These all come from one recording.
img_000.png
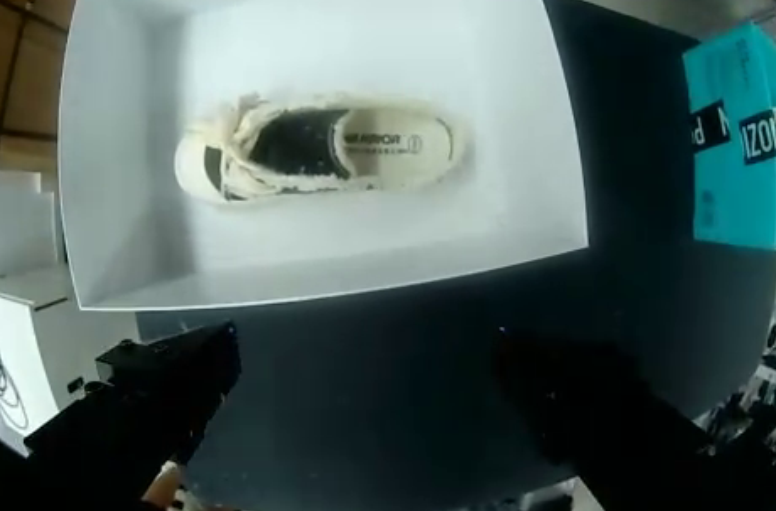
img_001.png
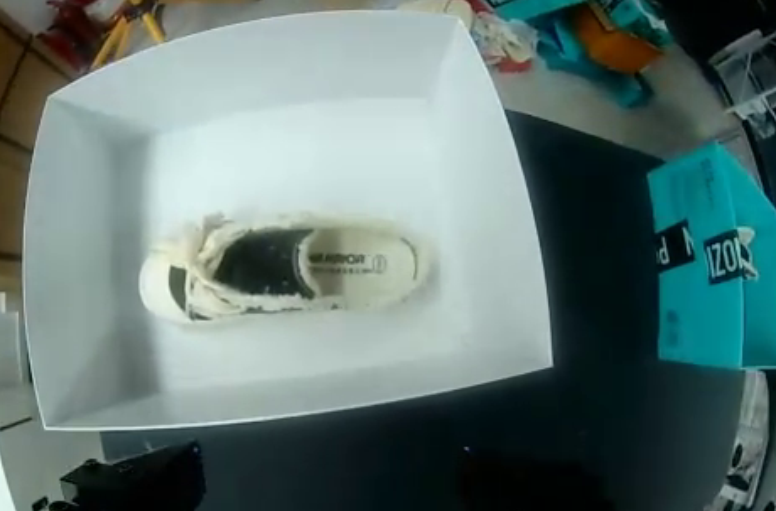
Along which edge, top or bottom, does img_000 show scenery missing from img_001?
Bottom.
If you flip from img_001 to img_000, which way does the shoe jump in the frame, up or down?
Up.
